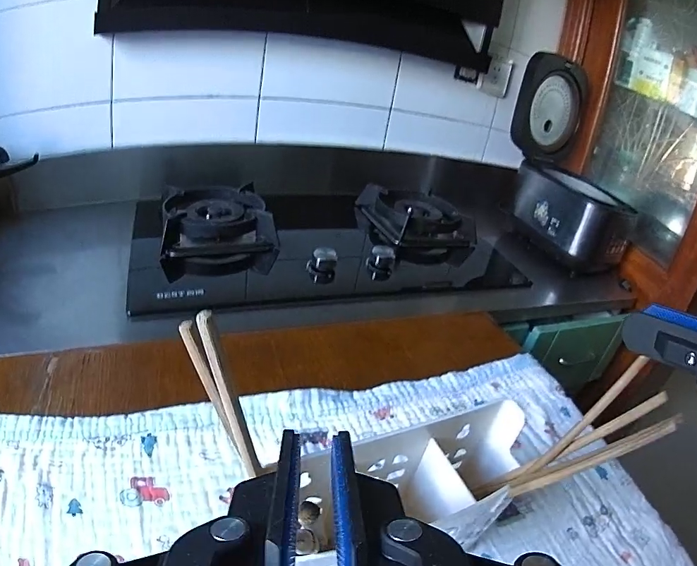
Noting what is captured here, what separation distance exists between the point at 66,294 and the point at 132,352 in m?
0.202

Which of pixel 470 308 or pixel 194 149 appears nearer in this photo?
pixel 470 308

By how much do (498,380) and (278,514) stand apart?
1.677ft

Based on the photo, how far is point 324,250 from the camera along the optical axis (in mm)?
734

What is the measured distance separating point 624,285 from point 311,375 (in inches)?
36.49

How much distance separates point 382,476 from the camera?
0.276 metres

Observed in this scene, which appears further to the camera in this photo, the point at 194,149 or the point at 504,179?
the point at 504,179

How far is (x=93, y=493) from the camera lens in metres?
0.304

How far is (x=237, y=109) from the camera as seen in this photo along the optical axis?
90.9 cm

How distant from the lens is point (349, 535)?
7.4 centimetres

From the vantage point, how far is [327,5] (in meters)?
0.797

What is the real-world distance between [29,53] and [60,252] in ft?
1.525

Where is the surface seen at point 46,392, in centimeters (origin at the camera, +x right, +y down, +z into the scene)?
(-33.8, 11.4, 39.1)

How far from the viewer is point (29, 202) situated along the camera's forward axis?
2.546 feet

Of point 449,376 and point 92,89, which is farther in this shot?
point 92,89

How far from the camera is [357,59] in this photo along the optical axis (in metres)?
0.941

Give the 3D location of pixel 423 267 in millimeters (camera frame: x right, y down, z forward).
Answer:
(142, -30, 819)

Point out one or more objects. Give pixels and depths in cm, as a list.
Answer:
- steel counter [58, 281]: 58.4 cm
